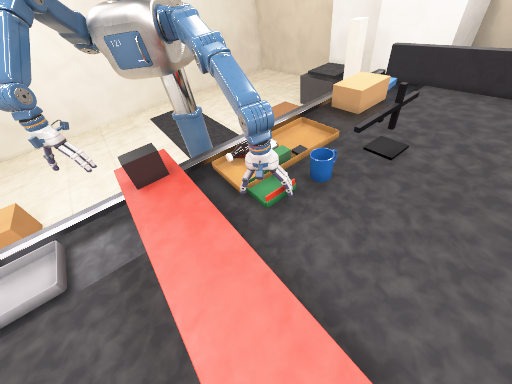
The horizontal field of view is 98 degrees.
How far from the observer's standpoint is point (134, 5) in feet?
2.61

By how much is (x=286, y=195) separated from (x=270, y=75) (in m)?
4.50

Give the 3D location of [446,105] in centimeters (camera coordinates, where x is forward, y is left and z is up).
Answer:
(100.3, -85.3, 38.7)

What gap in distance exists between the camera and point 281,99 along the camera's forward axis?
3539mm

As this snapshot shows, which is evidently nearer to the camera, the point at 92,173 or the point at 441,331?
the point at 441,331

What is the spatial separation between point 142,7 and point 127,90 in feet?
11.76

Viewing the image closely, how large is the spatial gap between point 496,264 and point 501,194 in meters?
0.25

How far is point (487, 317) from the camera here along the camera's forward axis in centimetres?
41.7

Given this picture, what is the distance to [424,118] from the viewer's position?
37.40 inches

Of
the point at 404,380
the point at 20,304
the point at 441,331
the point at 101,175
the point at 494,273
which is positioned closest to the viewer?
the point at 404,380

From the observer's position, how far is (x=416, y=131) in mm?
888

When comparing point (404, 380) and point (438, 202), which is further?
point (438, 202)

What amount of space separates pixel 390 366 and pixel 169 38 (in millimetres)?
1187

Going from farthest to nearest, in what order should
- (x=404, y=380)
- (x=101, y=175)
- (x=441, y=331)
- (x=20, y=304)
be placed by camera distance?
(x=101, y=175)
(x=20, y=304)
(x=441, y=331)
(x=404, y=380)

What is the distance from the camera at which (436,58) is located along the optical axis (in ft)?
3.62

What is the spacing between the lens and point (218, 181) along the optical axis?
2.761 feet

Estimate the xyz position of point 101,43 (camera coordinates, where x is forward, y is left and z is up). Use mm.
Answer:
(883, 609, 585)

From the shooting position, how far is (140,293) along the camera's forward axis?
549 mm

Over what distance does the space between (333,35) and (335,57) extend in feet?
0.85

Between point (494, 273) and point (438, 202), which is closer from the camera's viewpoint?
point (494, 273)

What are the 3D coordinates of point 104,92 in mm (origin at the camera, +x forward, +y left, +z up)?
(3584, 2422, 1591)

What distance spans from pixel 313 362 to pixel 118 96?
4.53 meters

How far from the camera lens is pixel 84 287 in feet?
1.94
